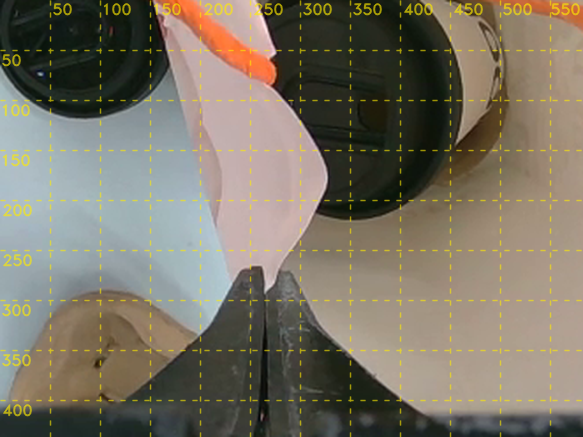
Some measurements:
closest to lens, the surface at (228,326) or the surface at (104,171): The surface at (228,326).
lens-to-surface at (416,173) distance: 25.0 centimetres.
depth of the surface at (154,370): 39.7 centimetres.
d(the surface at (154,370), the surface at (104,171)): 11.7 centimetres.
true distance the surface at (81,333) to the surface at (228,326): 28.2 centimetres.
